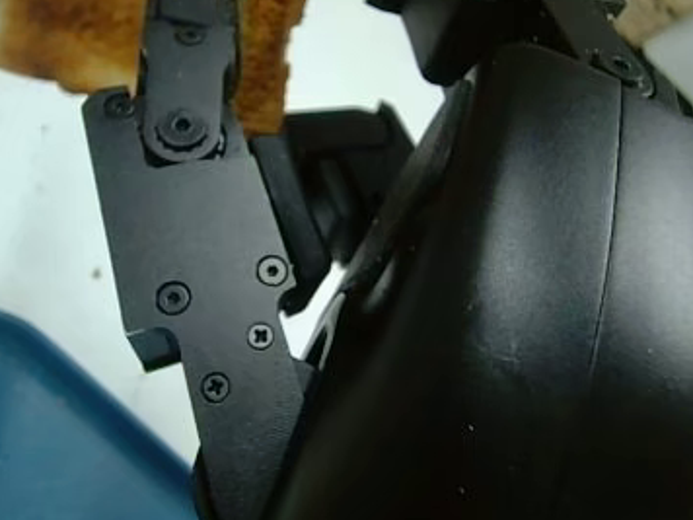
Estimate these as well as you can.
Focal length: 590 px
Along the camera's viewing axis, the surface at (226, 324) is 72 millimeters out.
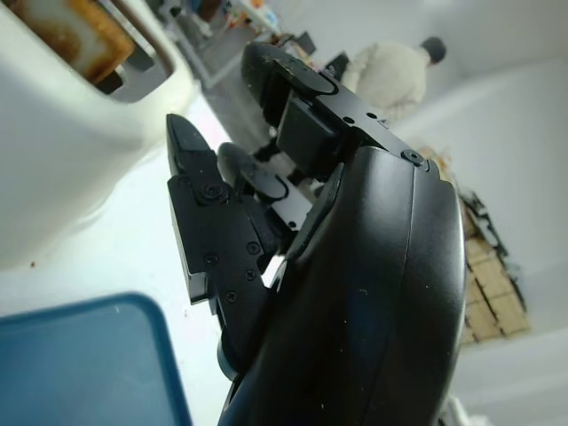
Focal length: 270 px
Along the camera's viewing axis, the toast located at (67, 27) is 123 millimeters out.
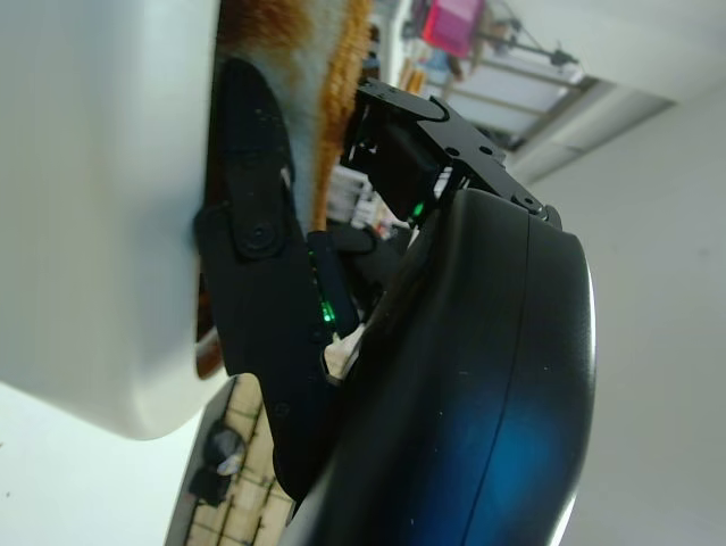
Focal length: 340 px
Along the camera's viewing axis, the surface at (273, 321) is 74 millimeters out.
